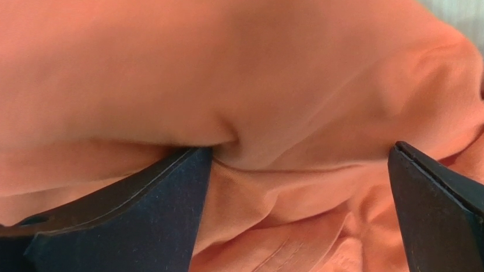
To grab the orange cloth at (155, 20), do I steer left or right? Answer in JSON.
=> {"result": "left"}
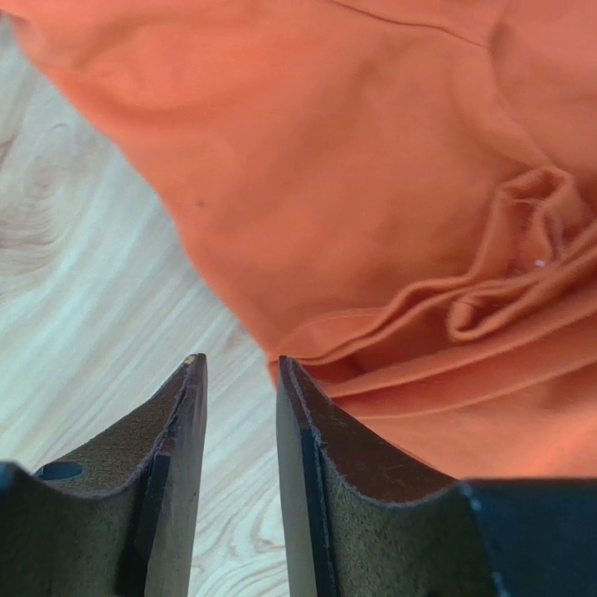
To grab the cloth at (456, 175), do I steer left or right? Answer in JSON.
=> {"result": "right"}
